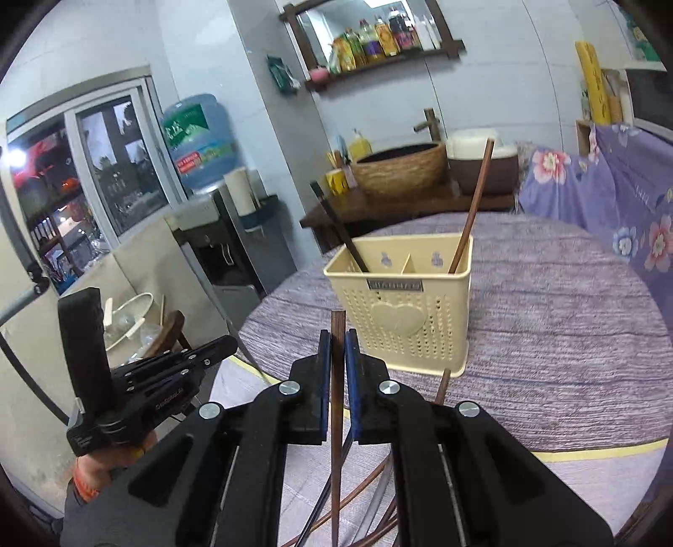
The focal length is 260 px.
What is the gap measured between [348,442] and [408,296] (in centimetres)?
17.3

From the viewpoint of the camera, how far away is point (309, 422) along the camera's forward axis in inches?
2.72

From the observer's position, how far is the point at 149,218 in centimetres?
92.7

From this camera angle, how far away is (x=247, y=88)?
0.80 m

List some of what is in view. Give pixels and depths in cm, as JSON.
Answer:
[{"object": "cream utensil holder", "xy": [404, 312], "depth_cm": 23.9}]

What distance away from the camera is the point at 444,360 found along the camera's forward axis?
0.26 meters

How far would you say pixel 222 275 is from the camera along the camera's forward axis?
1.10m

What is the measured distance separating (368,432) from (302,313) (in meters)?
0.42

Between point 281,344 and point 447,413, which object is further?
point 281,344

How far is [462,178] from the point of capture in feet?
2.25

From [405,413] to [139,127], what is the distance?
139.0 centimetres

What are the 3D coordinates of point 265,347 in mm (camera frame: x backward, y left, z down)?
(-426, 125, 132)

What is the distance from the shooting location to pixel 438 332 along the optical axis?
0.24 metres

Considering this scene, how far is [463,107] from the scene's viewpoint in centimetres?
87.4

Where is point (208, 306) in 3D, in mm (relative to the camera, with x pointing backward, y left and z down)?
(-1148, 630, 167)

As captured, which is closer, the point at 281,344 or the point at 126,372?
the point at 126,372

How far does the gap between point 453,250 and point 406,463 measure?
9.30 inches

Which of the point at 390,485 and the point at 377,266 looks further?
the point at 377,266
